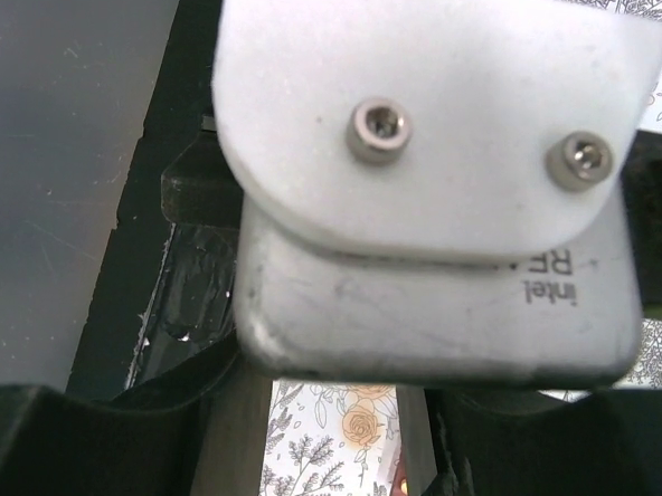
Find the distance between the point at (372, 396) and the camera.
Options: 21.7 inches | 37.0 inches | 12.7 inches | 7.4 inches
12.7 inches
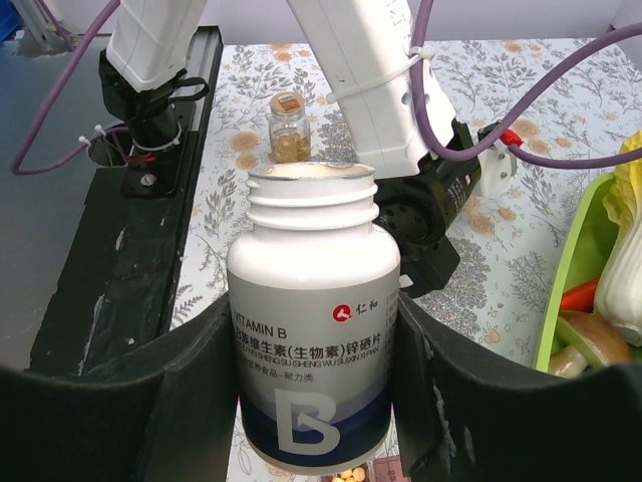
Find the distance between the point at (2, 230) and the camera.
Options: 26.0 inches | 18.3 inches
18.3 inches
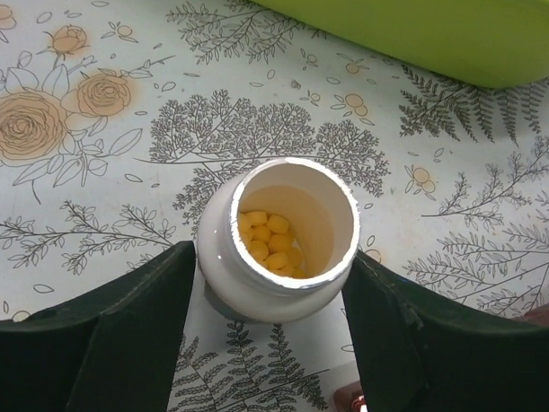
Find the distance between the point at (395, 296) and the camera.
Options: 3.5 inches | 1.6 inches
3.5 inches
